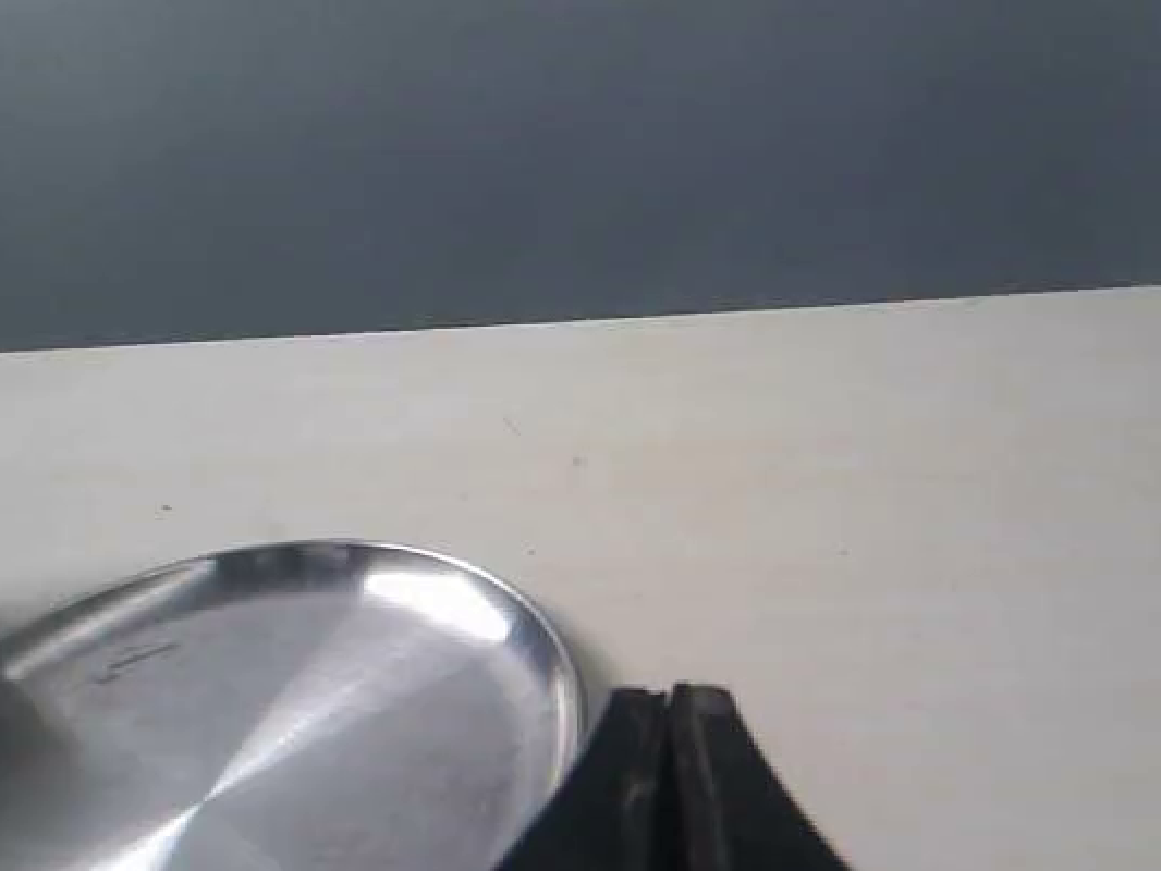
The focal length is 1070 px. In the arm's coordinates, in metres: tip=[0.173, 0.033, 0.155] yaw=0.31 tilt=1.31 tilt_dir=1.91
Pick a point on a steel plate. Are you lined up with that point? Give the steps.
Steel plate: pixel (242, 741)
Going straight down, the gripper lands: below the picture
Gap right in the picture ≈ -0.165 m
Gap up in the picture ≈ 0.178 m
Picture right, in the arm's axes = (cos(yaw), sin(yaw)) = (cos(0.31), sin(0.31)) = (0.952, 0.305)
Picture up, in the arm's axes = (-sin(yaw), cos(yaw)) = (-0.305, 0.952)
Move = gap right * picture right + gap up * picture up = -0.165 * (0.952, 0.305) + 0.178 * (-0.305, 0.952) = (-0.211, 0.119) m
Goal = tip + move = (0.173, 0.033) + (-0.211, 0.119) = (-0.038, 0.152) m
Length of the move = sqrt((-0.211)^2 + 0.119^2) = 0.242 m
Lined up (within 0.02 m)? 0.242 >= 0.02, so no
